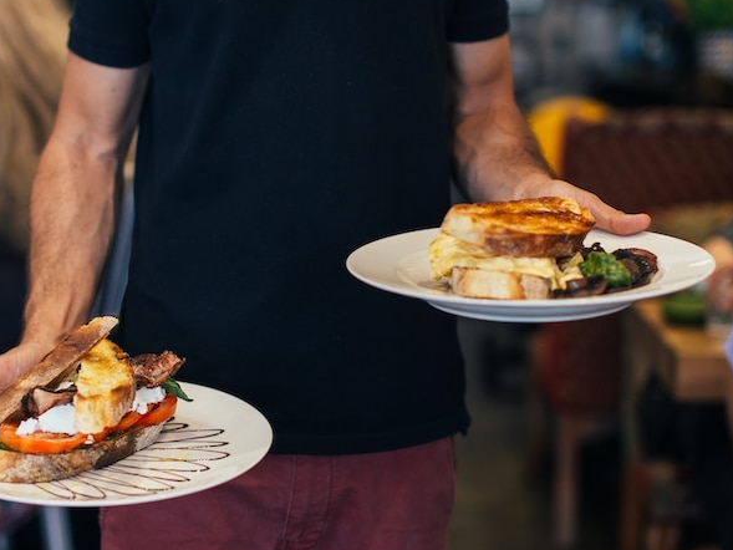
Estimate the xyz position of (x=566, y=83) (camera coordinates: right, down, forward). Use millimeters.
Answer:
(1431, -1366, 9072)

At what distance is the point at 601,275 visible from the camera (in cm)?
118

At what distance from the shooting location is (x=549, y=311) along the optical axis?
1.10 metres

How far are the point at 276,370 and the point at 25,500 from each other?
1.49 ft

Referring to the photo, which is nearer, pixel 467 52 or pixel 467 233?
pixel 467 233

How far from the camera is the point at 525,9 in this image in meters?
9.27

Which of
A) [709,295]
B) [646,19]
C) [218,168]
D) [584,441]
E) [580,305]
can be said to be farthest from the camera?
[646,19]

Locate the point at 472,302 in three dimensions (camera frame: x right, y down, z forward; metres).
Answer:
(0.09, 0.02, 1.09)

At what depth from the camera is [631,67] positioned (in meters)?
7.65

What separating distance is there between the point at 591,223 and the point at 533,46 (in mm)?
8147

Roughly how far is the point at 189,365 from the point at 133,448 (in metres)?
0.27

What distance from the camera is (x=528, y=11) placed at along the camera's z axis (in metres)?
9.21

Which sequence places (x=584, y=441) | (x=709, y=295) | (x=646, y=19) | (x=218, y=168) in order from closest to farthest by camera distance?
(x=218, y=168) → (x=709, y=295) → (x=584, y=441) → (x=646, y=19)

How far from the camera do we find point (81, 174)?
60.3 inches

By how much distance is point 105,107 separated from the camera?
1531 millimetres

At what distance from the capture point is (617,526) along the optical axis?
3966 millimetres

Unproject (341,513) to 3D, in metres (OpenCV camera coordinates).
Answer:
(-0.03, 0.29, 1.51)

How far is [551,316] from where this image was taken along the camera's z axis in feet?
3.65

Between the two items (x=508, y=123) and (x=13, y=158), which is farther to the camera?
(x=13, y=158)

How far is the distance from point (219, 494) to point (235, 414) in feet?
0.75

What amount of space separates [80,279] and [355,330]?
1.10ft

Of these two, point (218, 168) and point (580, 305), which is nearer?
point (580, 305)

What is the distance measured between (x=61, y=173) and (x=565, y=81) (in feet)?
25.9
